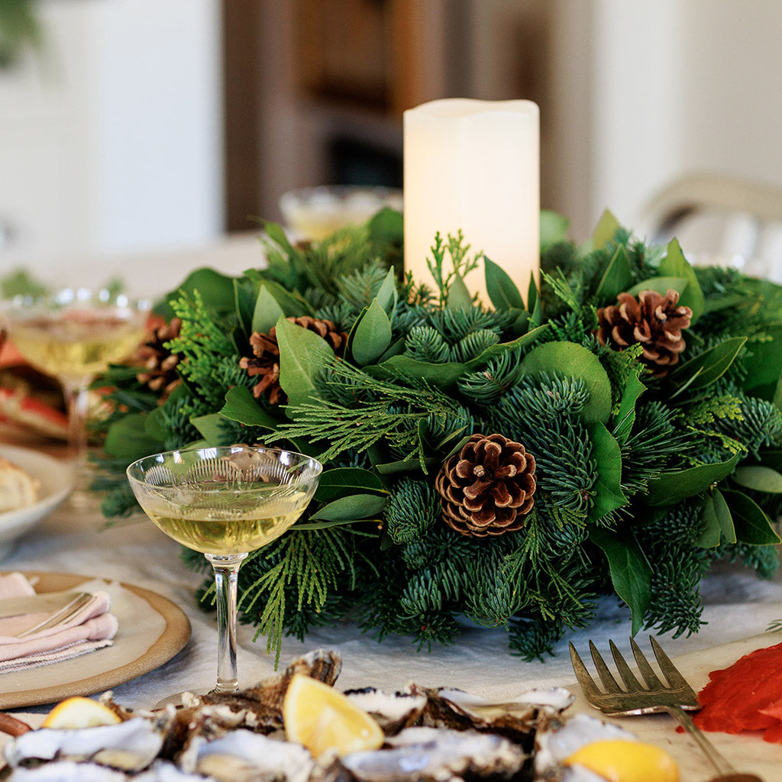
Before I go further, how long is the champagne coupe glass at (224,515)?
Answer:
~12.2 centimetres
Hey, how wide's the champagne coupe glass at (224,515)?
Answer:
~7.6 centimetres
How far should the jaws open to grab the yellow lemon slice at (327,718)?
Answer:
~2.8 centimetres
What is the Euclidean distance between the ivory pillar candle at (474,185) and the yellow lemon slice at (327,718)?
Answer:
~35.6 centimetres
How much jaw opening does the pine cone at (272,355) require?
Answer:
~5.6 centimetres
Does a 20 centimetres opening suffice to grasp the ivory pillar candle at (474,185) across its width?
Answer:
yes
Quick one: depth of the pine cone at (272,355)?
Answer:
~86.6 centimetres
